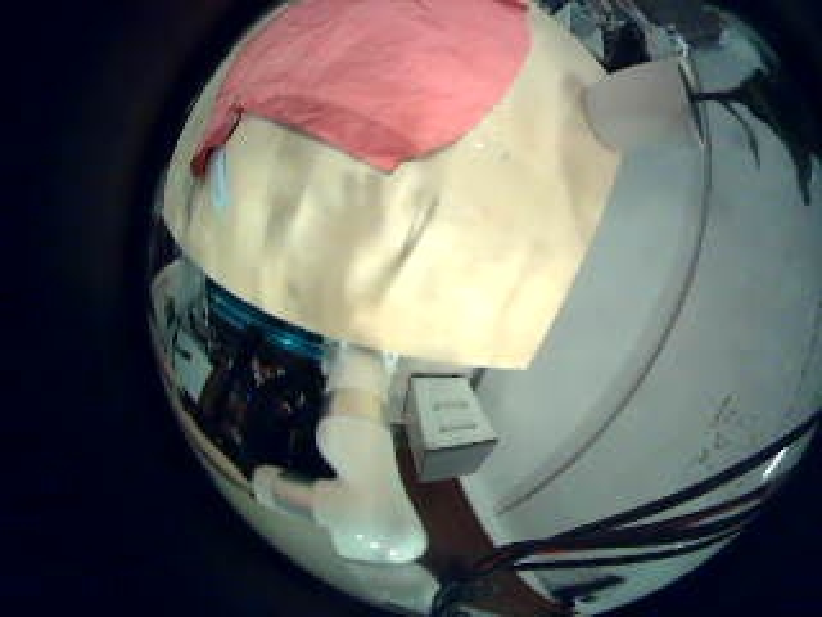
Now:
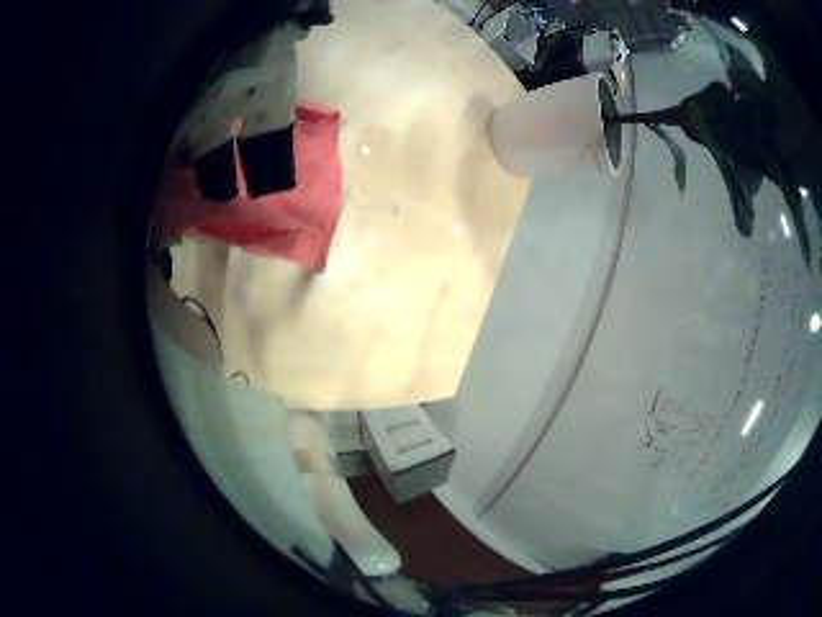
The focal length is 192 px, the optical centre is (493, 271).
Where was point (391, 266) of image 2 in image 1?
[496, 208]
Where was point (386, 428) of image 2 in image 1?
[434, 404]
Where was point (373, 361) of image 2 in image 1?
[459, 306]
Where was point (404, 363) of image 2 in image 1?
[488, 317]
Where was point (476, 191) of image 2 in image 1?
[574, 155]
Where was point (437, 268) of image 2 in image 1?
[536, 221]
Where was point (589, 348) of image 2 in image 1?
[663, 346]
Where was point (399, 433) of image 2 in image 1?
[445, 412]
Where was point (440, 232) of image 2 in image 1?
[542, 186]
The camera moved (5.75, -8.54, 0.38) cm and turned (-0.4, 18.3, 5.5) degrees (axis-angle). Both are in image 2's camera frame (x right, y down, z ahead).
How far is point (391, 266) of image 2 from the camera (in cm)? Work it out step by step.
Match in image 1: (496, 208)
Lens distortion: small
Without the rotation = (496, 208) rotated by (0.4, -18.3, -5.5) degrees = (426, 206)
Parallax in y = 206 - 266 = -60 px
Pixels from centre = 206 - 271 = -65 px
Depth = (focal length · move down - pixels from centre · move ahead) / parallax = (192 · (-8.54) - (-65) · 0.38) / (-60) = (-1639.68 - (-24.7)) / (-60) = -1614.98 / (-60) = 26.9 cm
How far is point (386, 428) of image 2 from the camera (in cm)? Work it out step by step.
Match in image 1: (434, 404)
Lens distortion: too large to triangulate
Depth by eye ≈ 80.2 cm
